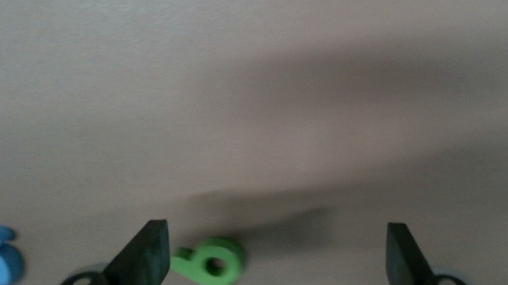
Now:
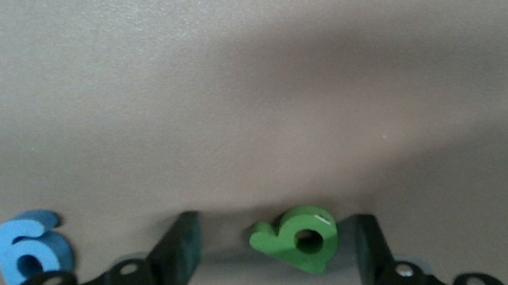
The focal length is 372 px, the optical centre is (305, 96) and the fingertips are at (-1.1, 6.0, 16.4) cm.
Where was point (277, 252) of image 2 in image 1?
[190, 273]
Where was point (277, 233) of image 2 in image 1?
[190, 258]
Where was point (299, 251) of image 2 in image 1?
[208, 273]
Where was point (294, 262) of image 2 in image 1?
[204, 282]
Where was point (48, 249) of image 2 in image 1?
[3, 261]
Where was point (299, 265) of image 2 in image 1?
out of view
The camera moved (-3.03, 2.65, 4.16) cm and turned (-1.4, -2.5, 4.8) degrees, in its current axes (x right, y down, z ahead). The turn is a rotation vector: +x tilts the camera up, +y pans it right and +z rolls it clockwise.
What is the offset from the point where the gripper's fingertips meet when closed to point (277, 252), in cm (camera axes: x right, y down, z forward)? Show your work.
Same point in image 1: (190, 273)
Lens distortion: small
With the camera's turn undone = (190, 273) rotated by (1.4, 2.5, -4.8) degrees = (223, 268)
Shift in x = 223 - 277 = -54 px
Pixels from centre = 223 - 305 = -82 px
Depth = (focal length * move right - pixels from centre * move ahead) / shift = (372 * (-3.03) - (-82) * 4.16) / (-54) = (-1127.16 - (-341.12)) / (-54) = -786.04 / (-54) = 14.6 cm
Right of the camera = (x - centre x) * depth / focal length = (277 - 305) * 14.6 / 372 = -1.1 cm
Down from the camera = (y - centre y) * depth / focal length = (252 - 96) * 14.6 / 372 = 6.1 cm
Offset = (right, down, depth) - fingertips = (-1.1, 6.1, 14.6) - (-1.1, 6.0, 16.4) = (0.0, 0.1, -1.8) cm
If I closed now, would that point be between the fingertips? yes
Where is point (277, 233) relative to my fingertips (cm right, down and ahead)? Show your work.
Same point in image 1: (190, 258)
Lens distortion: small
With the camera's turn undone = (190, 258) rotated by (1.4, 2.5, -4.8) degrees = (222, 254)
Shift in x = 222 - 277 = -55 px
Pixels from centre = 222 - 305 = -83 px
Depth = (focal length * move right - pixels from centre * move ahead) / shift = (372 * (-3.03) - (-83) * 4.16) / (-55) = (-1127.16 - (-345.28)) / (-55) = -781.88 / (-55) = 14.2 cm
Right of the camera = (x - centre x) * depth / focal length = (277 - 305) * 14.2 / 372 = -1.1 cm
Down from the camera = (y - centre y) * depth / focal length = (233 - 96) * 14.2 / 372 = 5.2 cm
Offset = (right, down, depth) - fingertips = (-1.1, 5.2, 14.2) - (-1.1, 6.0, 16.4) = (0.0, -0.8, -2.2) cm
If I closed now, would that point be between the fingertips? yes
